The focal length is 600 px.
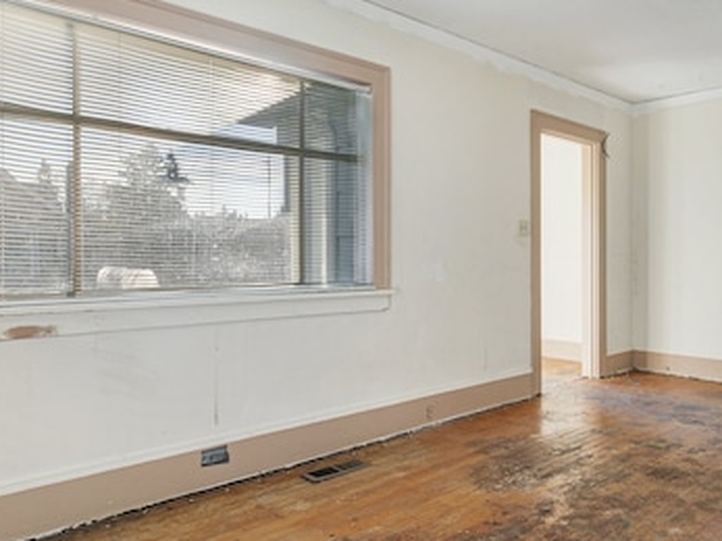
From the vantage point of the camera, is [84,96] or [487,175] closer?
[84,96]

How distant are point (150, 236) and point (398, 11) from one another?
2.22 m

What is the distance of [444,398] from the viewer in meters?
4.38

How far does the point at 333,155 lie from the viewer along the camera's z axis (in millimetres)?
3880

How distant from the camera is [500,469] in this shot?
340cm

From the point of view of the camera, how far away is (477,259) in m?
4.59

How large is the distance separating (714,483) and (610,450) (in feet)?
2.29

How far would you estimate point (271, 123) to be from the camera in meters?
3.61

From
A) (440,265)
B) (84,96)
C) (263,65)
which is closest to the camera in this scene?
(84,96)

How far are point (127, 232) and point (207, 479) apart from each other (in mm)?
1336

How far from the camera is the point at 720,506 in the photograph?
8.95 ft

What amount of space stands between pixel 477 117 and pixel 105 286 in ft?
9.51

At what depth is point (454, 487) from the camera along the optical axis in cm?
316

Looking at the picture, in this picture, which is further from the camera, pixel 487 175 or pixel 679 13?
pixel 487 175

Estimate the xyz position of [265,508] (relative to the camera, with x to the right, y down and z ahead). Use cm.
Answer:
(-44, 116, 303)

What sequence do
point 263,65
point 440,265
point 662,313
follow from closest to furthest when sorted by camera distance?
point 263,65 → point 440,265 → point 662,313

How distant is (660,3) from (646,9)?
0.39 ft

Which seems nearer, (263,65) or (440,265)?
(263,65)

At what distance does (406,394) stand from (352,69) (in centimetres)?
220

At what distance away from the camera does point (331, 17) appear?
374cm

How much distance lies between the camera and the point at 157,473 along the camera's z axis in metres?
3.11

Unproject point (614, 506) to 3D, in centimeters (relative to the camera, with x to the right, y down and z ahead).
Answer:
(125, 115, 280)

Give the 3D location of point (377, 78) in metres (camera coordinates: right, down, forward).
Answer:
(0.13, -1.28, 3.96)
